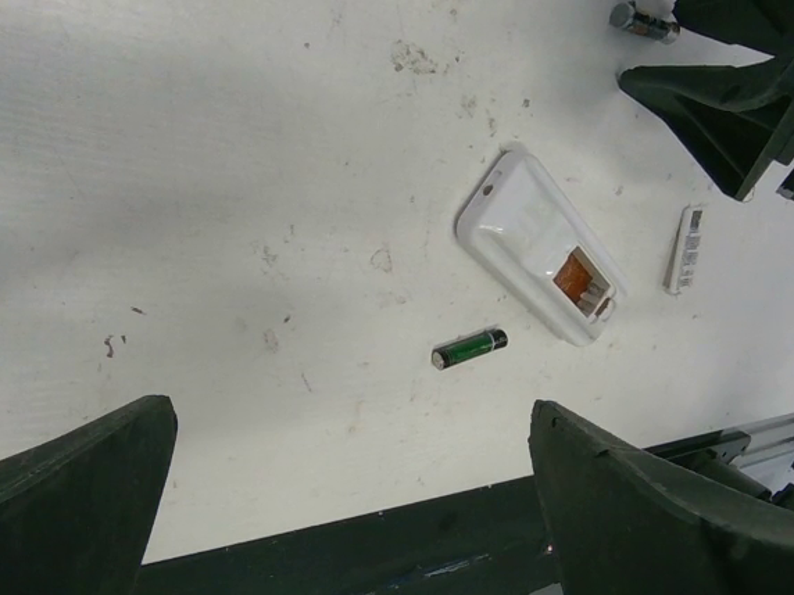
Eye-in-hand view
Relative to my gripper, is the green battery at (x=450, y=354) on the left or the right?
Right, that's it.
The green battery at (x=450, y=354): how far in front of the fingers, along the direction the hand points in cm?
10.4 centimeters or so.
